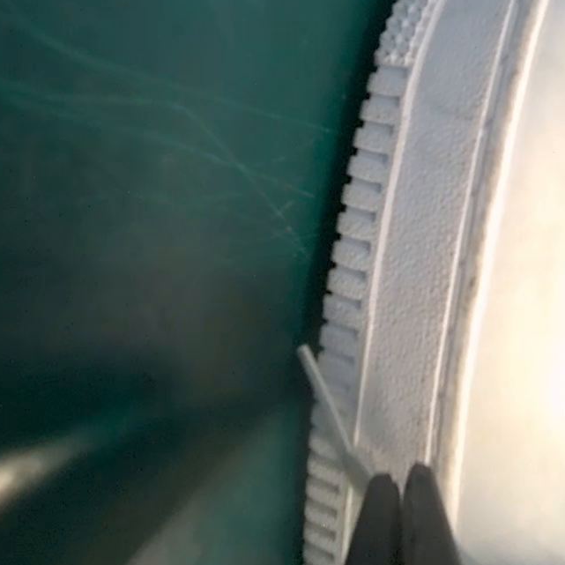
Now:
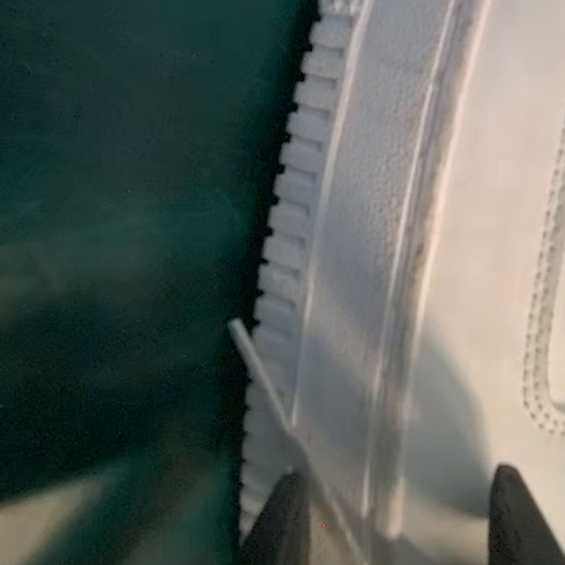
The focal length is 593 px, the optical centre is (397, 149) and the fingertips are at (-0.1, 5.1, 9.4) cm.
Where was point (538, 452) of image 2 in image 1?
out of view
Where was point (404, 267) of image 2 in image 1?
[457, 297]
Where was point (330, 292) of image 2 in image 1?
[390, 321]
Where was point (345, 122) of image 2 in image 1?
[402, 165]
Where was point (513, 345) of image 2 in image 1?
[558, 368]
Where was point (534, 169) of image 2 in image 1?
out of view
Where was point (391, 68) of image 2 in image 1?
[444, 115]
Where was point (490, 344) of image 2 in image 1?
[536, 367]
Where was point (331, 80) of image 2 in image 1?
[388, 126]
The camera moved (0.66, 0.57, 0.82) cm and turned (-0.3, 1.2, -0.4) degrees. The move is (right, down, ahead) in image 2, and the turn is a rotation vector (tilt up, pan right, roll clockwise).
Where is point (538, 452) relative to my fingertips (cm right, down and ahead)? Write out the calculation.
In image 1: out of view, so can't triangulate
Depth by eye ≈ 9.6 cm
Right of the camera ≈ 2.3 cm
Down from the camera ≈ 4.5 cm
From the fingertips = (right, down, depth) - fingertips = (2.3, 4.5, 9.6) - (-0.1, 5.1, 9.4) = (2.4, -0.6, 0.2) cm
Between the fingers? maybe
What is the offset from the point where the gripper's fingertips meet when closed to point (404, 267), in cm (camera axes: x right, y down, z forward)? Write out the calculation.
In image 1: (457, 297)
Lens distortion: small
With the camera's turn undone = (457, 297) rotated by (0.3, -1.2, 0.4) degrees = (443, 294)
Shift in x = 443 - 404 = 39 px
Pixels from centre = 443 - 397 = 46 px
Depth = (focal length * move right - pixels from centre * move ahead) / shift = (593 * 0.66 - 46 * 0.82) / 39 = (391.38 - 37.72) / 39 = 353.66 / 39 = 9.1 cm
Right of the camera = (x - centre x) * depth / focal length = (404 - 397) * 9.1 / 593 = 0.1 cm
Down from the camera = (y - centre y) * depth / focal length = (267 - 149) * 9.1 / 593 = 1.8 cm
From the fingertips = (right, down, depth) - fingertips = (0.1, 1.8, 9.1) - (-0.1, 5.1, 9.4) = (0.2, -3.3, -0.3) cm
Between the fingers? no
